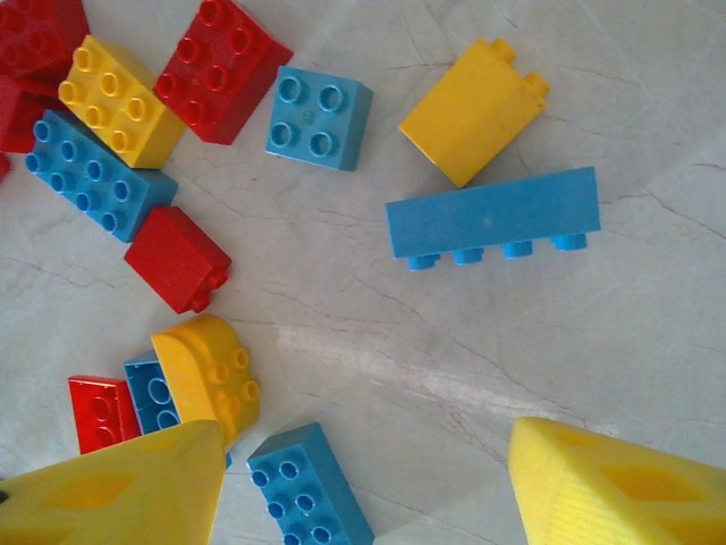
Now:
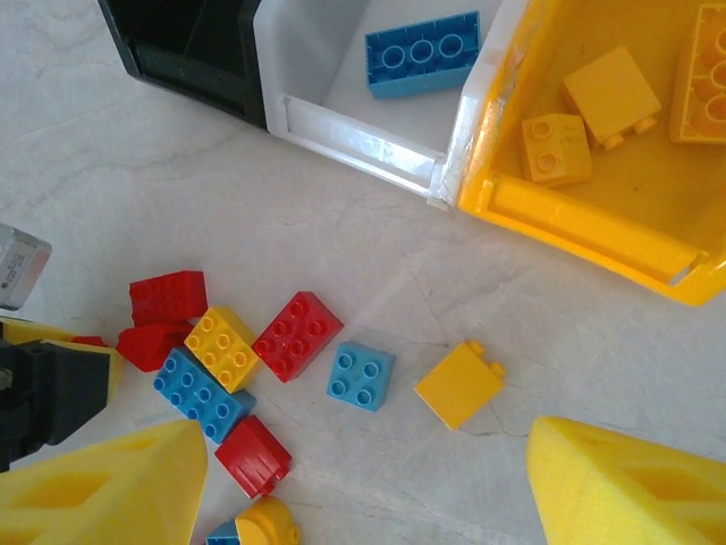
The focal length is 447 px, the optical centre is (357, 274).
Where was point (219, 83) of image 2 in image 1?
out of view
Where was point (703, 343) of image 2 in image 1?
out of view
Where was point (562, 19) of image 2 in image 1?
out of view
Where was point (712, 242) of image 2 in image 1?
out of view
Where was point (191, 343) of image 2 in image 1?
[65, 94]
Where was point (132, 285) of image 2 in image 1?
out of view
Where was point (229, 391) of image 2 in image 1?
[130, 163]
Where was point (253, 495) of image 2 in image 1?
[181, 311]
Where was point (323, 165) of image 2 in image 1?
out of view
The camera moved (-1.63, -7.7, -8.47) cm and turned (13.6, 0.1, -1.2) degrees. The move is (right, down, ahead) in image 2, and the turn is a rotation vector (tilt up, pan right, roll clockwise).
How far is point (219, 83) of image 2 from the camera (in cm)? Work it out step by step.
In image 1: out of view, so can't triangulate
Estimated depth: about 26.5 cm
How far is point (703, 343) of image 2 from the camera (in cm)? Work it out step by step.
In image 1: out of view, so can't triangulate
Estimated depth: about 22.1 cm
